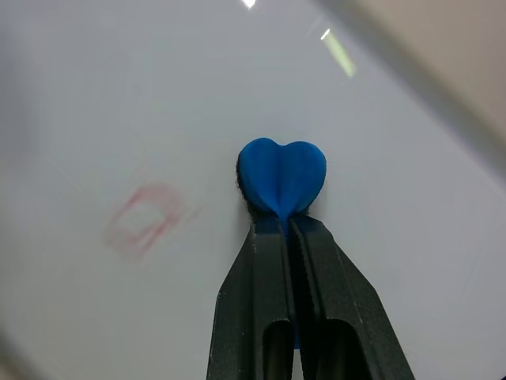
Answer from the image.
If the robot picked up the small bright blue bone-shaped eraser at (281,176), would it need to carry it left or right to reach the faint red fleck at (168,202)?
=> left
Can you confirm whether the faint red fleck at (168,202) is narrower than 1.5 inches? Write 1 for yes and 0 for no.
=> 1
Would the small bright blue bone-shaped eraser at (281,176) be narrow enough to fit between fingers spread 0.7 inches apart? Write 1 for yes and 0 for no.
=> 0
